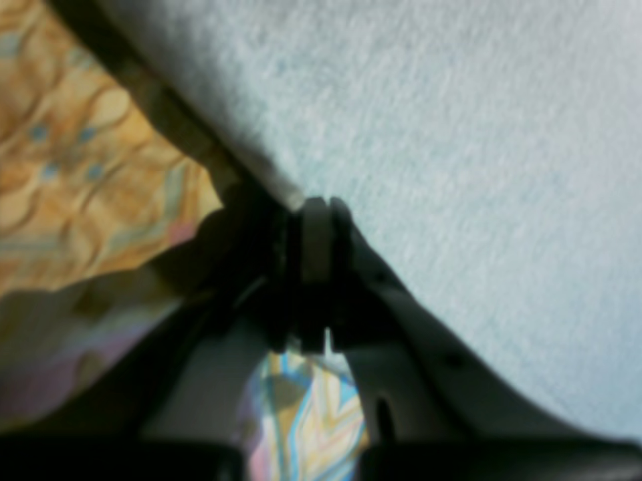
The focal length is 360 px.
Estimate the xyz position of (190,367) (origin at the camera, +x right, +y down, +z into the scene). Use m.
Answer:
(-0.023, 0.022, 0.062)

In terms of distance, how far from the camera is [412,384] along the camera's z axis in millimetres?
65

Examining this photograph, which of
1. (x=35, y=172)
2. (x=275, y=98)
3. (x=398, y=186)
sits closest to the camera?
(x=35, y=172)

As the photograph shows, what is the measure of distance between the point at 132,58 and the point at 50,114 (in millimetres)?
22

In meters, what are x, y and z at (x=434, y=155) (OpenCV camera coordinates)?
(0.046, -0.035, 0.151)

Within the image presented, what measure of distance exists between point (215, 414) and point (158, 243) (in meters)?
0.04

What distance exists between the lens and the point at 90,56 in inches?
3.14

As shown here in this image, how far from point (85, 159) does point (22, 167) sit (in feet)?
0.04

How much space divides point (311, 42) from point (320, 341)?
0.09m

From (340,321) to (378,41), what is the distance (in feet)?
0.32

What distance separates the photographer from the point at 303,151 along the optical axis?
0.12 meters

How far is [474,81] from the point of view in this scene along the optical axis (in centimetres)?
15.8

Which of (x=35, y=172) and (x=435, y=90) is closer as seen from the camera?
(x=35, y=172)

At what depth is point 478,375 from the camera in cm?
6.3

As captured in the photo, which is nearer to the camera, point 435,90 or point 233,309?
point 233,309

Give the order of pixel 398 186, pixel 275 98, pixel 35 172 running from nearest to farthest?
pixel 35 172 < pixel 275 98 < pixel 398 186

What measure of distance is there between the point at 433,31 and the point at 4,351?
0.547 ft

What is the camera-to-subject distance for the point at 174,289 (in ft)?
0.32

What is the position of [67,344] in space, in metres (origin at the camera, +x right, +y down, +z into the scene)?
(-0.061, 0.025, 0.085)

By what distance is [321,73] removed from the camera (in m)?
0.12

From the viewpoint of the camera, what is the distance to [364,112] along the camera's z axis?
128 mm

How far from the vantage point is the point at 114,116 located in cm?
8.4
